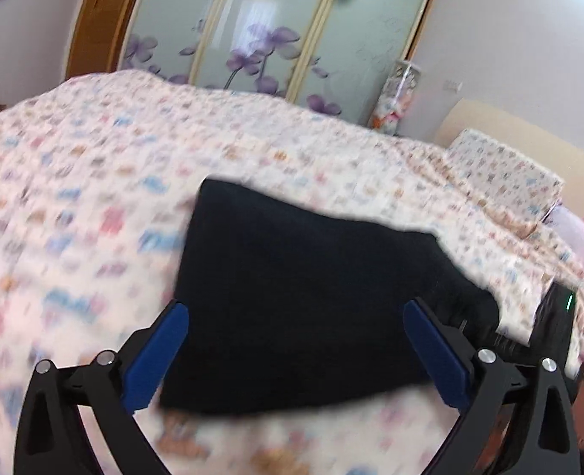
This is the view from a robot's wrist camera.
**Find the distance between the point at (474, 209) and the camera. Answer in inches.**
I'd estimate 30.2 in.

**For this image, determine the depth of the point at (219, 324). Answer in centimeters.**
That's 18.0 cm.

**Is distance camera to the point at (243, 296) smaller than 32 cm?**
Yes.

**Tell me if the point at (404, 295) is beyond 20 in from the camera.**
No.

